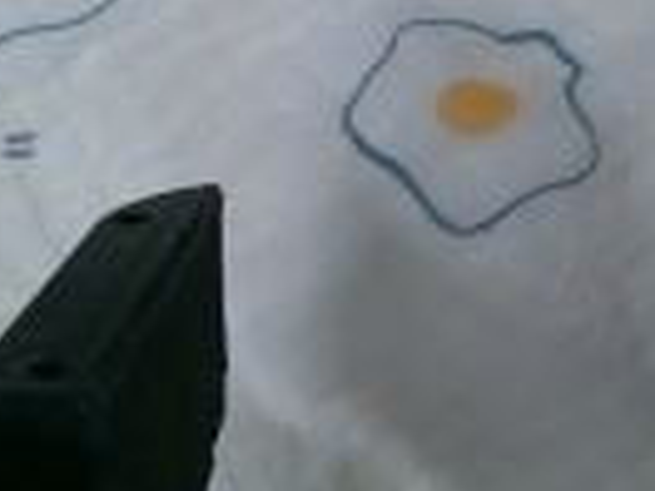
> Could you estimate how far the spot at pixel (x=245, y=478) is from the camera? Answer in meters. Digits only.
0.123
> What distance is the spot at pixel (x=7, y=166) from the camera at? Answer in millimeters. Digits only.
133
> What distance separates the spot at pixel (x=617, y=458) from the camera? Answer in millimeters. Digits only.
118
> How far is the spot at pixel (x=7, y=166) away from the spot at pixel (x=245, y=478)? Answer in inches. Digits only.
1.9
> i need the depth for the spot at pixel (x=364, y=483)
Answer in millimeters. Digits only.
123
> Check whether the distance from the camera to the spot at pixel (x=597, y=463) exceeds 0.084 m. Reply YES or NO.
YES.
